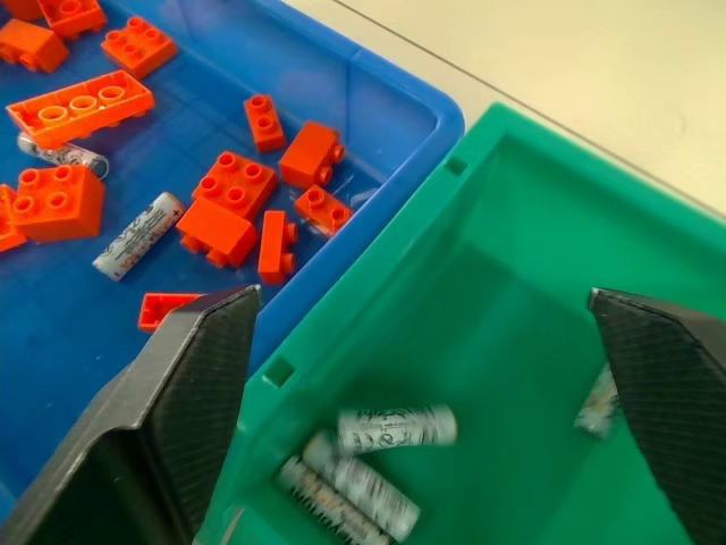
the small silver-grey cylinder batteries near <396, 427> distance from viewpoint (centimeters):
18.1
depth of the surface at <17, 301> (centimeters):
21.0
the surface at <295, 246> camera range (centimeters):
22.5
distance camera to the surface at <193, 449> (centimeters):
6.7
